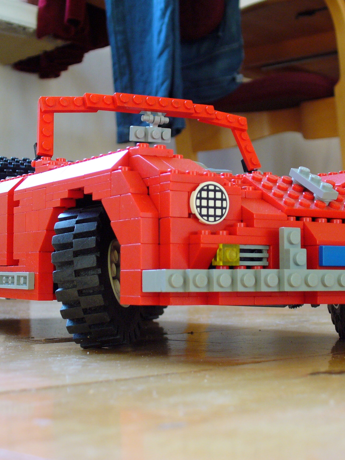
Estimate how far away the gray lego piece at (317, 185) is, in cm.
35.3
